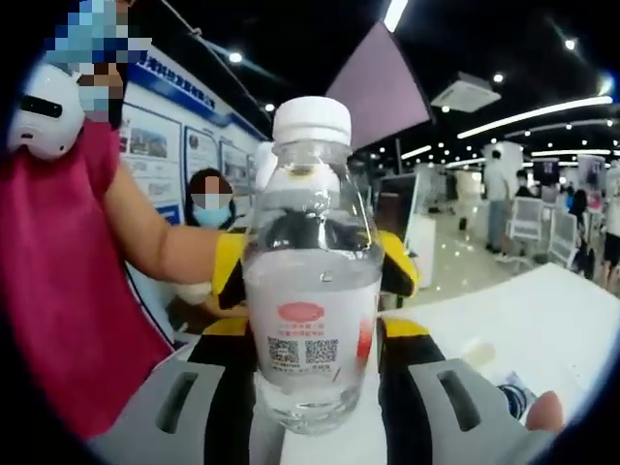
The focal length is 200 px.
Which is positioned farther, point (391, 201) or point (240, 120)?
point (240, 120)

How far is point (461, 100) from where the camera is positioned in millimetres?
2092

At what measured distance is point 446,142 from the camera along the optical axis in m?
4.095

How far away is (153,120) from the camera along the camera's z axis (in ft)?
3.502

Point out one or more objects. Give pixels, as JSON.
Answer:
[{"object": "clear water bottle", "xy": [310, 300]}]

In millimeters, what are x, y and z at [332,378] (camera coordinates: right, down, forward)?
(7, 61, 67)

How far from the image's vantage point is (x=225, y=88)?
2.225 metres

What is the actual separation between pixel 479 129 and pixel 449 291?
401.8cm

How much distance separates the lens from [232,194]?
0.769 metres

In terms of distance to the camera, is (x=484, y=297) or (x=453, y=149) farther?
(x=453, y=149)

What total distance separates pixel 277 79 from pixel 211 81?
1.014m

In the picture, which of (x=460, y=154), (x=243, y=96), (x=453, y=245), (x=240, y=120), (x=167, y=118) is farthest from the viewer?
(x=460, y=154)

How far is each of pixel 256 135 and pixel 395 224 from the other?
12.315 ft

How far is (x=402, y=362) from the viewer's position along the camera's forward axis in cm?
6.2

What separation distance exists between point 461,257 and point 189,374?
3532mm

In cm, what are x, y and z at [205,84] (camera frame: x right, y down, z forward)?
(-129.3, -170.5, 174.3)

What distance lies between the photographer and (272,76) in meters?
2.326

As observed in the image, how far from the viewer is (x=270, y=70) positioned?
7.150ft
